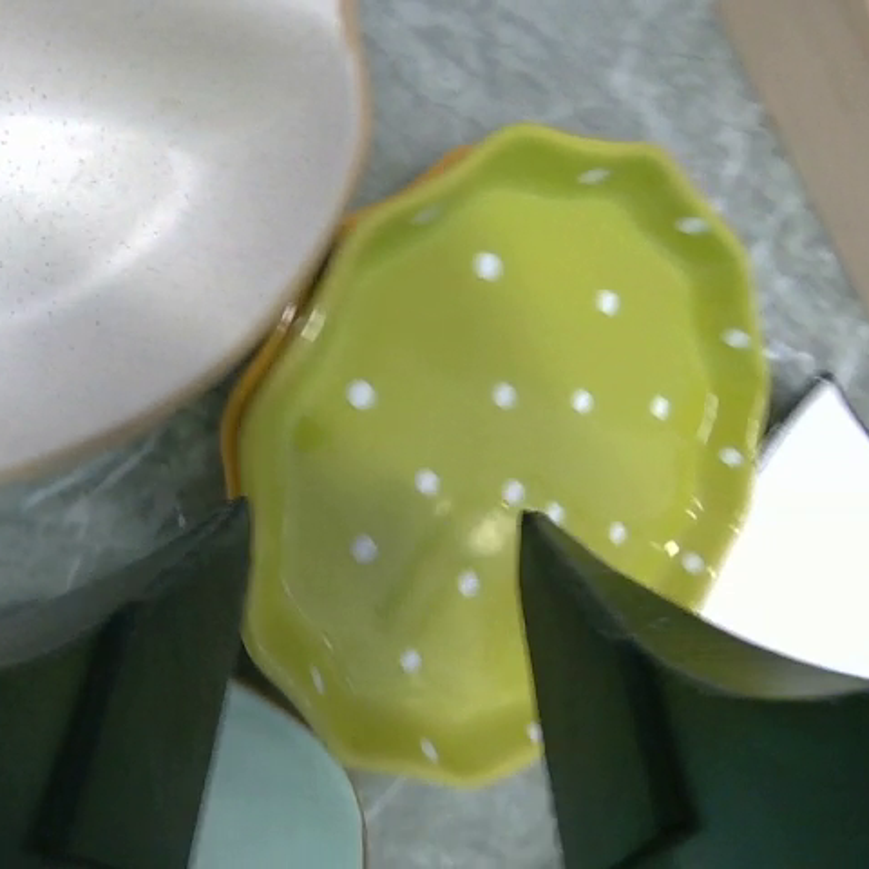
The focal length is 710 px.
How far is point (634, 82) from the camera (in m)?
0.24
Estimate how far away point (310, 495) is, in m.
0.18
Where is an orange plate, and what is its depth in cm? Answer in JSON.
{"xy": [232, 437], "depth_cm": 17.3}
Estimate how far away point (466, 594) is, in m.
0.22
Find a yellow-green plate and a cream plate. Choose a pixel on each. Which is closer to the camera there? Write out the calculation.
Yellow-green plate: pixel (524, 399), depth ~ 21.3 cm
Cream plate: pixel (53, 218), depth ~ 15.6 cm
Comparison: 15.6 < 21.3
Closer: cream plate
